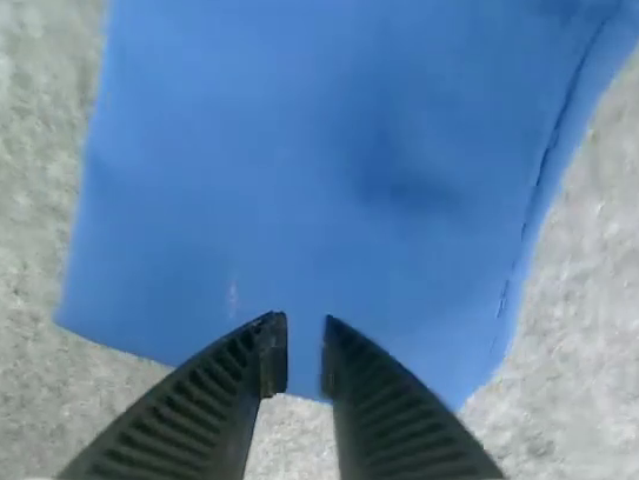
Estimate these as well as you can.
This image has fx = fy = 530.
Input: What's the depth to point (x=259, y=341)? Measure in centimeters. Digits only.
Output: 12.2
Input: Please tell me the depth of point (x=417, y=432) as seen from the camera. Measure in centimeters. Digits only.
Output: 9.2
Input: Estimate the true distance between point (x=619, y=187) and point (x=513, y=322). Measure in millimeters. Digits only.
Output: 69
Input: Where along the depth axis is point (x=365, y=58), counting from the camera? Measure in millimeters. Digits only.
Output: 179
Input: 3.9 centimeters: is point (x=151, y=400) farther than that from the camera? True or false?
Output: true
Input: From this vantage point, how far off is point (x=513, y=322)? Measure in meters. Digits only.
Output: 0.227
